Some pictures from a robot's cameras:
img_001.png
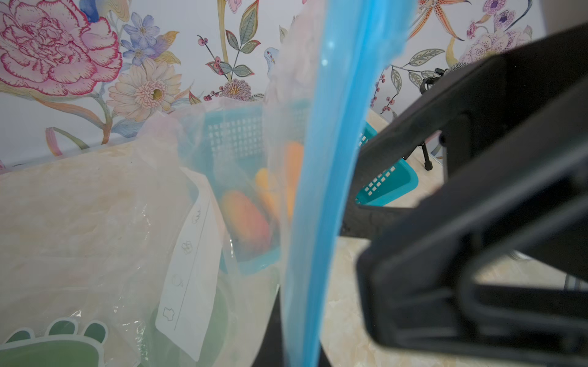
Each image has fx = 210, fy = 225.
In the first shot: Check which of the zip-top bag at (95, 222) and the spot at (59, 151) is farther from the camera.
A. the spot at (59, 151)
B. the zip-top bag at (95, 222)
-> A.
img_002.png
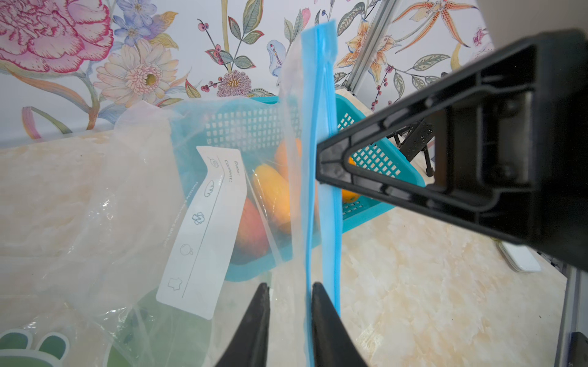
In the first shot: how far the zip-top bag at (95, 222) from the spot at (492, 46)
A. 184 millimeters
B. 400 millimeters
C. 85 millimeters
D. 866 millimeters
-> D.
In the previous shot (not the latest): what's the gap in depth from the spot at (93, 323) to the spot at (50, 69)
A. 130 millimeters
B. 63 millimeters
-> B.
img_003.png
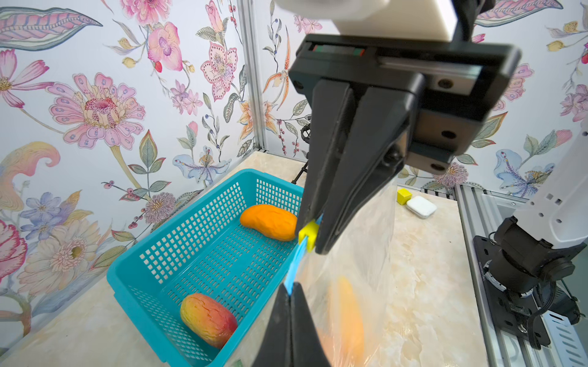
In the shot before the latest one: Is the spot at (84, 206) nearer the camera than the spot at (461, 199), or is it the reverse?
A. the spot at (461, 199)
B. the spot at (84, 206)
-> A.
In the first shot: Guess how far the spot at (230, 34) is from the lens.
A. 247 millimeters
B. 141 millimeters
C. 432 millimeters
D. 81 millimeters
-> C.
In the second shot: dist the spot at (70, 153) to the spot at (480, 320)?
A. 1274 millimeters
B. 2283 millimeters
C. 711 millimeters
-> C.
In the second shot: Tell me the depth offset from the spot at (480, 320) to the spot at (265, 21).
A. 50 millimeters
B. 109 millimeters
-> B.
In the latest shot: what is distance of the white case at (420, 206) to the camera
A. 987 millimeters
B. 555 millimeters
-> B.
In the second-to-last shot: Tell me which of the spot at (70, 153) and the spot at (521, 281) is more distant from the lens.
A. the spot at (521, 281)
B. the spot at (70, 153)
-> A.
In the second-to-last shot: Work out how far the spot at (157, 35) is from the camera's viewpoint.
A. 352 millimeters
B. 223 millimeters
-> A.
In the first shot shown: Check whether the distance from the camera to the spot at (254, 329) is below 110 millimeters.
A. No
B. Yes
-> A.
